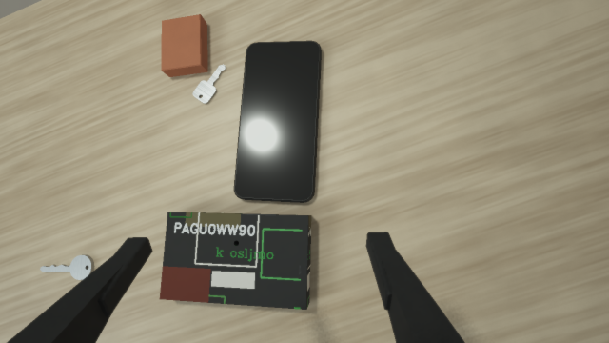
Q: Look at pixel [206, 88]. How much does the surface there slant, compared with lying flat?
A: about 1 deg
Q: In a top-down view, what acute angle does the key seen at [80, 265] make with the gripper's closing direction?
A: about 10 deg
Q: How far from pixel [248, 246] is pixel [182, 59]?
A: about 0.190 meters
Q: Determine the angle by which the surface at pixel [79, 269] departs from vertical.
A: about 90 deg
